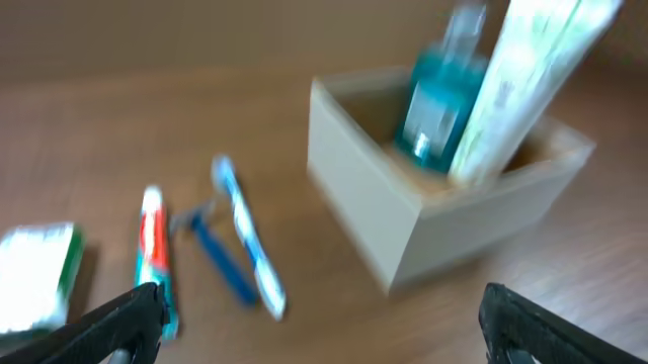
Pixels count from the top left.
**Tell the distance of the fingers tips to the box at 419,222. Reply in plain English.**
The separation between the fingertips and the box at 419,222 measures 0.143 m.

**Along the gripper's pointing direction, how far is the fingertip plane from the toothbrush at 224,178? Reply in plain English.**
Depth-wise, along the approach, the toothbrush at 224,178 lies in front of the fingers by 0.244 m.

**hmm, the toothbrush at 224,178... left of my hand or right? Reply in plain English.**
Aligning the TCP with the toothbrush at 224,178 requires a shift to the left.

